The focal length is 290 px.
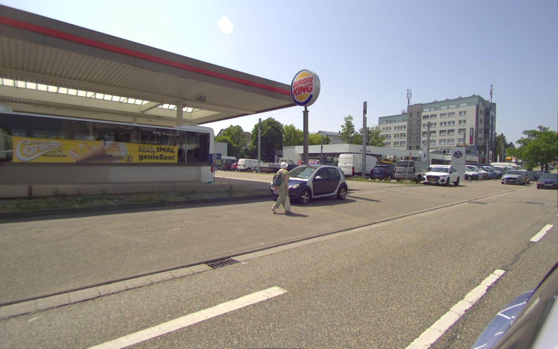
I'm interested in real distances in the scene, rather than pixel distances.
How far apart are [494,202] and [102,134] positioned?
697 inches

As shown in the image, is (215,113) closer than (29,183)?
No

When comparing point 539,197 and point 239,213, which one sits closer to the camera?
point 239,213

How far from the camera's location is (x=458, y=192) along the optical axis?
18.0m

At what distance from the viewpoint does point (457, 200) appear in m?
14.1

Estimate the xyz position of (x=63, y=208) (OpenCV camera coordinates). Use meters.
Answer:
(-5.68, 0.96, 7.74)

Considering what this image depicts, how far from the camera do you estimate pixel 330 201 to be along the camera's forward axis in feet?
38.7

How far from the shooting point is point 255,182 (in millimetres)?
20734

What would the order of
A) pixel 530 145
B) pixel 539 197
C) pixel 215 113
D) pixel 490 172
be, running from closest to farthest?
pixel 539 197 < pixel 215 113 < pixel 490 172 < pixel 530 145

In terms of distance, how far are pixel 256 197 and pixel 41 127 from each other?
7938 millimetres

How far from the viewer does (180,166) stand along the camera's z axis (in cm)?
1311

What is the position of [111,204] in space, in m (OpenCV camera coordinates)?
(-4.93, 0.97, 8.70)

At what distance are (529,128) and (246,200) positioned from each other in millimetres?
71795

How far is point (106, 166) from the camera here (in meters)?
11.3

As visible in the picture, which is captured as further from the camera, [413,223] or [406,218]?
[406,218]

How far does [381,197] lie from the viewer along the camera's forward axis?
13.6 m

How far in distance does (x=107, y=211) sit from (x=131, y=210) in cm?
63

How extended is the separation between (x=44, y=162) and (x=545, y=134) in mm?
75072

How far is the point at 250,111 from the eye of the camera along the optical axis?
819 inches

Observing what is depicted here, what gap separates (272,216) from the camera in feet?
28.2

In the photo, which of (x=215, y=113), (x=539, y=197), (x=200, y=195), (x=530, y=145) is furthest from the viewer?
(x=530, y=145)

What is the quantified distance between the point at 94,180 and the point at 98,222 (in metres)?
3.32

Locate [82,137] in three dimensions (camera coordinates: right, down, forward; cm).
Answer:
(-720, -121, 1076)
